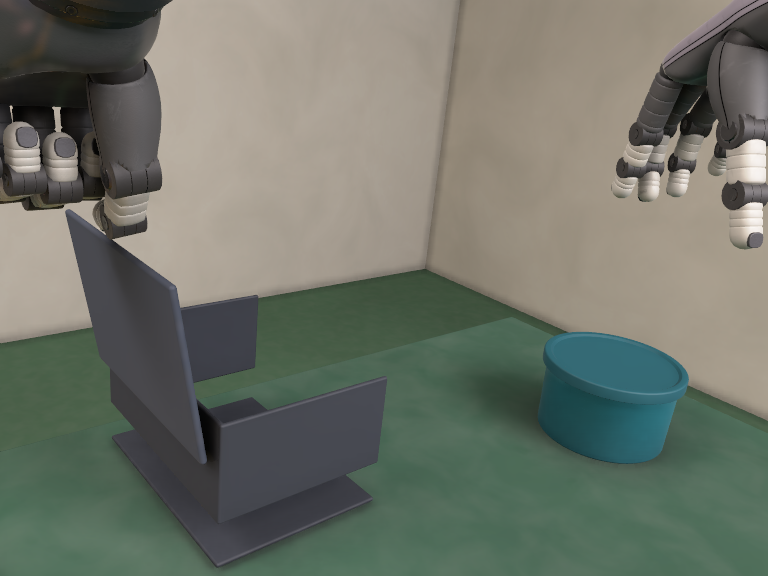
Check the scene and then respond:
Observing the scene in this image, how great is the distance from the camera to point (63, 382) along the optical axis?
2.030 m

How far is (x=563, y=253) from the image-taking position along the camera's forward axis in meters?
2.767

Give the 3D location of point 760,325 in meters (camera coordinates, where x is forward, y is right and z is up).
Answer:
(2.242, 1.186, -0.118)

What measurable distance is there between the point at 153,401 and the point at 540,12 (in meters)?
2.649

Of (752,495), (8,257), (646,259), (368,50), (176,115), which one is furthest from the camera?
(368,50)

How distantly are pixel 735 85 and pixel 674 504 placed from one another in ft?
0.911

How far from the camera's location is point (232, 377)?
2163 millimetres

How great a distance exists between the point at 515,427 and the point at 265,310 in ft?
7.207

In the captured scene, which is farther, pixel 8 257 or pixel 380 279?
pixel 380 279

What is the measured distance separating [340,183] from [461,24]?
0.856m

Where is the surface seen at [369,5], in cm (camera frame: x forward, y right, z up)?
(269.3, -5.5, 106.9)

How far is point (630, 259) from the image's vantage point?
8.373 feet

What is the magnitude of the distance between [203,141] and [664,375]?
214.7cm

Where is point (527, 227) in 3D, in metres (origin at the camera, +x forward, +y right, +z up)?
(2.881, 0.581, 0.245)

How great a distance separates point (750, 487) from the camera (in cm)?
51.6

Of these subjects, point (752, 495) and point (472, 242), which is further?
point (472, 242)

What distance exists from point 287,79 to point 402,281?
1034mm

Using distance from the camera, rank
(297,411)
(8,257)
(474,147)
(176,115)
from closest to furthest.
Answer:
1. (297,411)
2. (8,257)
3. (176,115)
4. (474,147)

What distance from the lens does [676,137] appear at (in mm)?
2360

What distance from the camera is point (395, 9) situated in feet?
9.112

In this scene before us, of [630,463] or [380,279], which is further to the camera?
[380,279]

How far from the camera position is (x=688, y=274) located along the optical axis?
2396 millimetres

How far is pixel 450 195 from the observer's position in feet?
10.437
